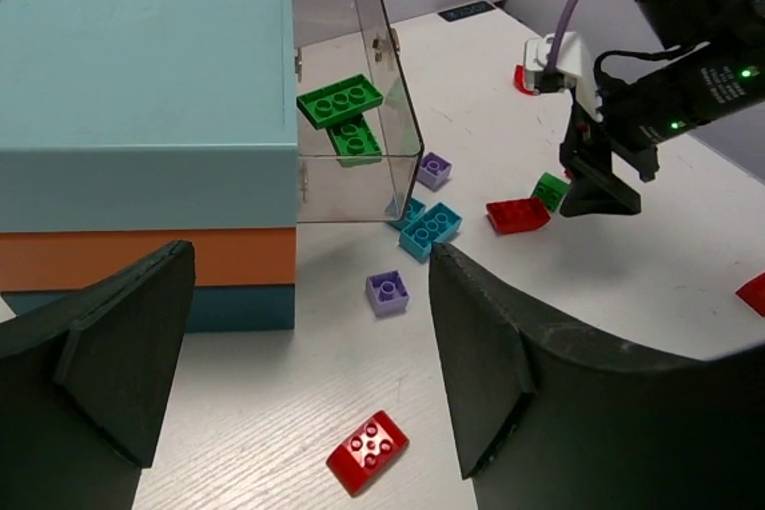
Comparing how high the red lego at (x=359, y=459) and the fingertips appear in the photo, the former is lower.
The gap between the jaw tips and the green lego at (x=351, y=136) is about 261 millimeters.
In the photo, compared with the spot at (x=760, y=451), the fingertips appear higher.
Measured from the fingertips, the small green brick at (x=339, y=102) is 285 millimeters away.
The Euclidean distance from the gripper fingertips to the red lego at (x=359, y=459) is 309 millimeters.
